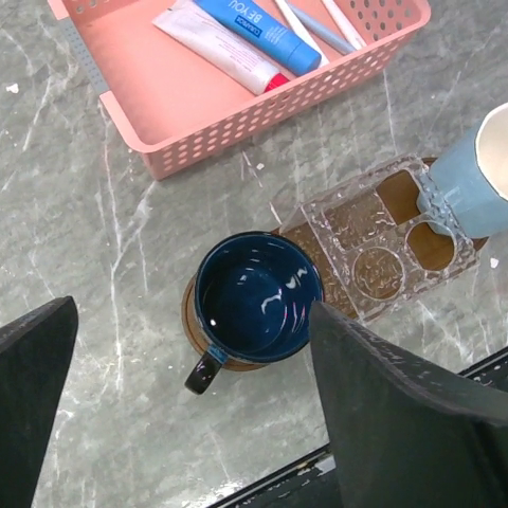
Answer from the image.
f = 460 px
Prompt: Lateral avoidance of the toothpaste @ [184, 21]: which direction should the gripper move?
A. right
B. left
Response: A

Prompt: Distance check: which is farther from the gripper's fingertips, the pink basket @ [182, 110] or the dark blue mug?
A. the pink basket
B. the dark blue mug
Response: A

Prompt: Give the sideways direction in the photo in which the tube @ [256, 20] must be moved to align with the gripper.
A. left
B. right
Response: A

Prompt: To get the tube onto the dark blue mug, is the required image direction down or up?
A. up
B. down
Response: B

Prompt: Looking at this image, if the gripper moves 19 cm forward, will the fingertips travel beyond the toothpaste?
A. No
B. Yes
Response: A

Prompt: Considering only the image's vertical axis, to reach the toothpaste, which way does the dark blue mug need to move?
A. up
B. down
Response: A

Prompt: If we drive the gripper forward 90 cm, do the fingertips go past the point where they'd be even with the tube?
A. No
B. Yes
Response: B

